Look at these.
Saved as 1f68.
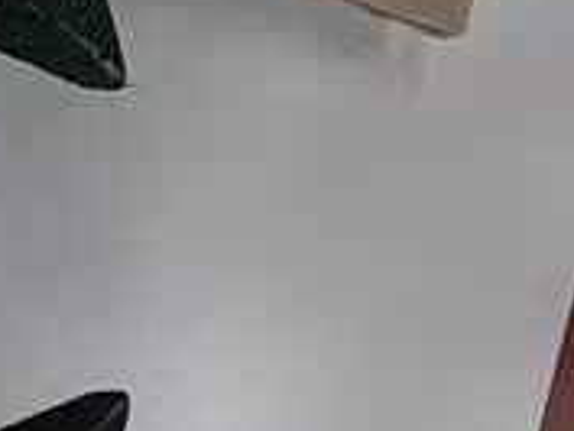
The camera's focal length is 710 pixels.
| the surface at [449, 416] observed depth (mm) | 509 |
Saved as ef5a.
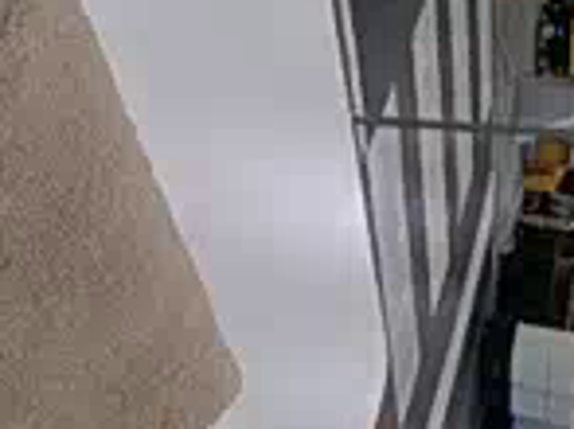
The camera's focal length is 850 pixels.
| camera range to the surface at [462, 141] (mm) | 6252 |
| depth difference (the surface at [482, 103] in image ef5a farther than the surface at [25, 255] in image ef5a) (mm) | 6635 |
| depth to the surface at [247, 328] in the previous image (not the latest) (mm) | 380 |
